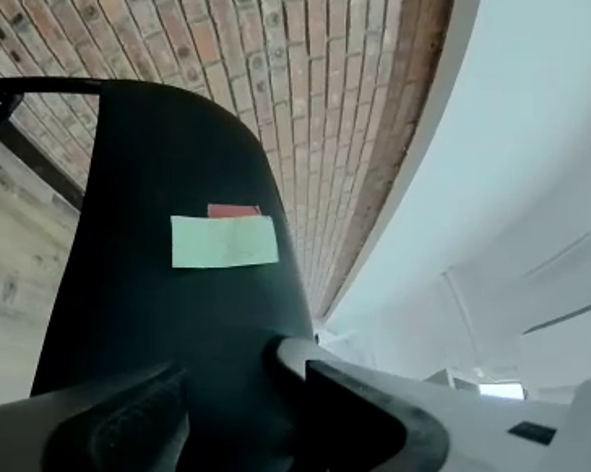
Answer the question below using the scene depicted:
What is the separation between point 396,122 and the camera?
0.89 meters

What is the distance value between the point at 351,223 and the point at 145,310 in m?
1.42

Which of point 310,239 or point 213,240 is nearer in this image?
point 213,240

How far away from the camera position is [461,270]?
275.6 centimetres

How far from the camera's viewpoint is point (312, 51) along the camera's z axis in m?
0.59

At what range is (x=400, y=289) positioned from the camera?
2921 mm

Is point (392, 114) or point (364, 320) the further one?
point (364, 320)

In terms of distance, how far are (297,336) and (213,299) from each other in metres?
0.06

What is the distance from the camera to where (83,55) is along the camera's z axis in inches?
14.80

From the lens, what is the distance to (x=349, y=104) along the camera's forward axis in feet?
2.55

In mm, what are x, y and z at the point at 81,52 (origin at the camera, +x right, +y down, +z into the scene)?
(-480, -455, 368)

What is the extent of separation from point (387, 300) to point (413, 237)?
2.12 metres

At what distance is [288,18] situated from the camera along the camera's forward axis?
1.634ft

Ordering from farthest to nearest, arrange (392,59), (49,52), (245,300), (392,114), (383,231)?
1. (383,231)
2. (392,114)
3. (392,59)
4. (49,52)
5. (245,300)

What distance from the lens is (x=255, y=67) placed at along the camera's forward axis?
1.915 feet

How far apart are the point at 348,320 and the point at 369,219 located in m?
2.91

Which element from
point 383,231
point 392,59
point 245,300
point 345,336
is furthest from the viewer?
point 345,336

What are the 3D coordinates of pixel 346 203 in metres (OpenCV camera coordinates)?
(0.266, -0.167, 1.288)

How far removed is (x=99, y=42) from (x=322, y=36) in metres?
0.56

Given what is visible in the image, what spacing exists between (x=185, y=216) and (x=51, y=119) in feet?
2.45

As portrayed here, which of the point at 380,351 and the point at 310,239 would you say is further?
the point at 380,351

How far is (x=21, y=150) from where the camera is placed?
0.45 metres

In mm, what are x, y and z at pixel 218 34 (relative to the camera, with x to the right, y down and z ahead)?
(-162, -490, 480)
